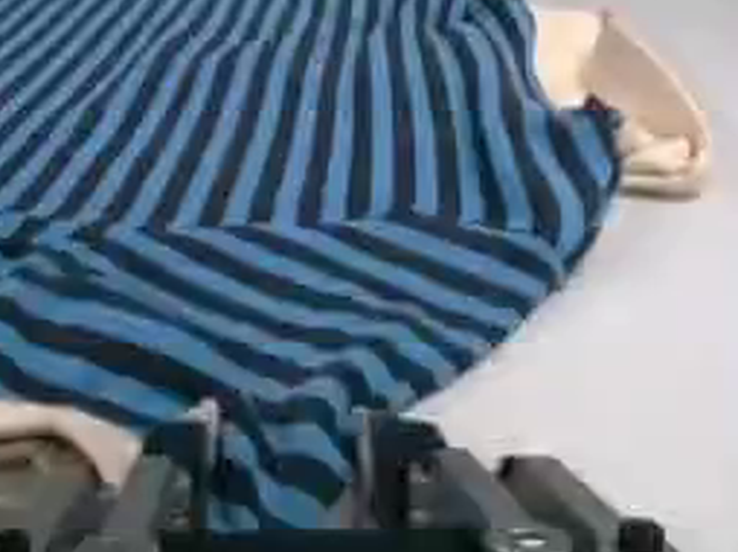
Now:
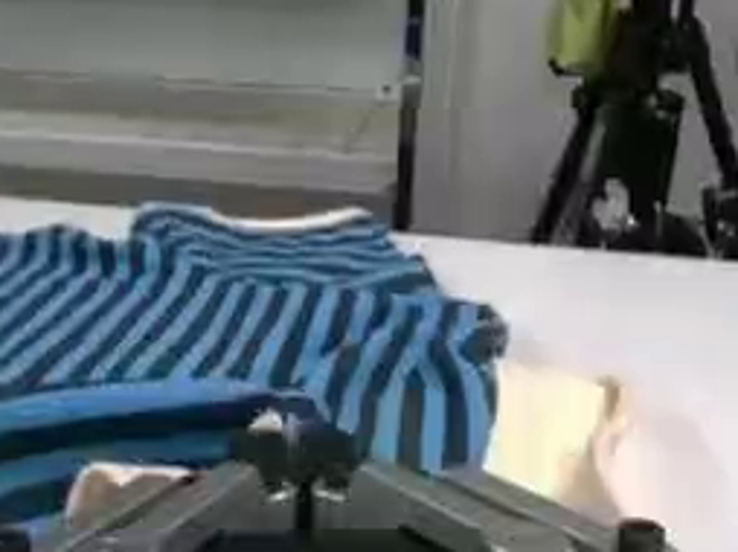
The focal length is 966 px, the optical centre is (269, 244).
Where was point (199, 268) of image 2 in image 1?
out of view
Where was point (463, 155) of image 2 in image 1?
out of view
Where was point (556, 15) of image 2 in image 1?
out of view
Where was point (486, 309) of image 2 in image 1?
out of view
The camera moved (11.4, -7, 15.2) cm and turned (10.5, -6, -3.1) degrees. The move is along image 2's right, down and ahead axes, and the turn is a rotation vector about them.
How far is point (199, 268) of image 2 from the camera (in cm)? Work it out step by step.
Same point in image 1: out of view, so can't triangulate
Depth by eye ≈ 51.2 cm
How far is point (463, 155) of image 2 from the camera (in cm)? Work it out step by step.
Same point in image 1: out of view, so can't triangulate
Depth by eye ≈ 147.2 cm
